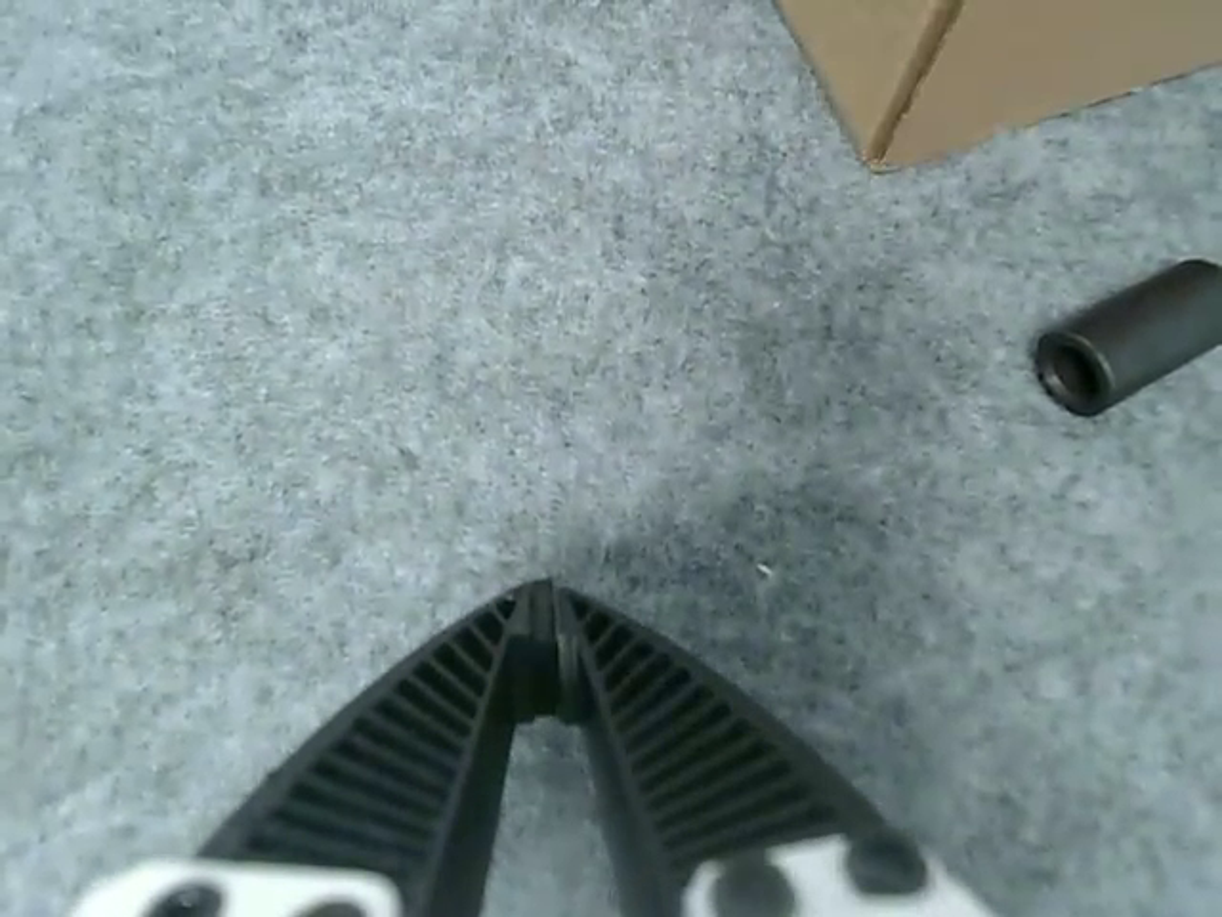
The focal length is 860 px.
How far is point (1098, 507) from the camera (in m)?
0.17
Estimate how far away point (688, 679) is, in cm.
10.7
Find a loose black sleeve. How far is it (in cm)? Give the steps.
Location: (1131, 335)
Edges: (1115, 294), (1158, 377)
Size in the image = sqrt((1158 - 1115)**2 + (377 - 294)**2) = 93 px
Actual size ~ 1.7 cm
Distance = focal length * actual size / size in the image = 860 * 1.7 / 93 = 15.7 cm
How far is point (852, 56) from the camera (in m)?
0.17
